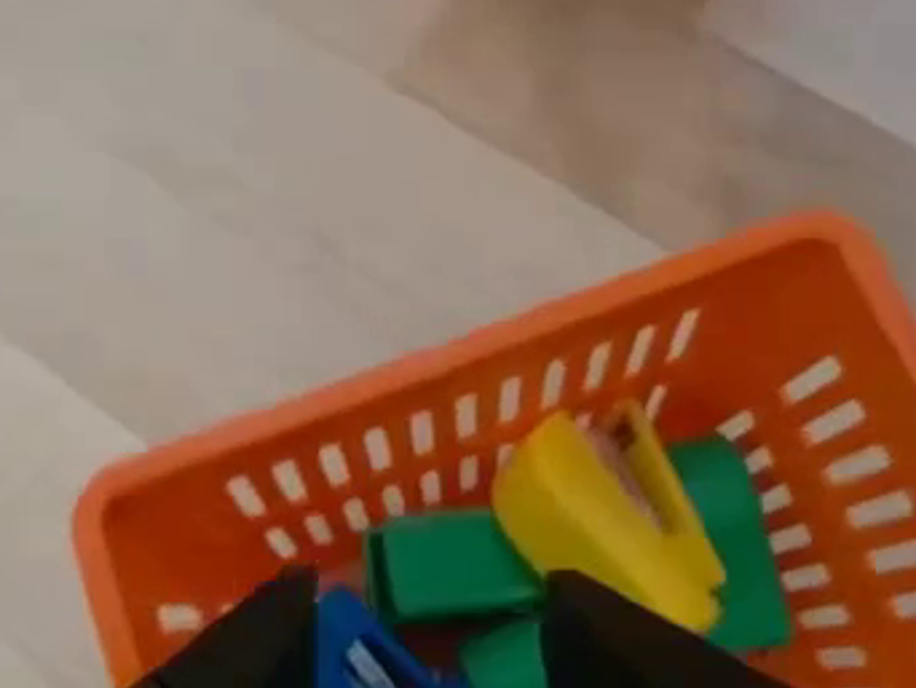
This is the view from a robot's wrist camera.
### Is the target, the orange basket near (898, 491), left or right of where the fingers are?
Right

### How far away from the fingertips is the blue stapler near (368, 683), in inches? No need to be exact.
Approx. 1in

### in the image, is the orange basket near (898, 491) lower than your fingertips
No

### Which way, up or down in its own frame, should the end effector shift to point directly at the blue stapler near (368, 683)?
Down

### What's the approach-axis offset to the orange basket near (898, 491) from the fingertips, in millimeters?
Approx. 15mm

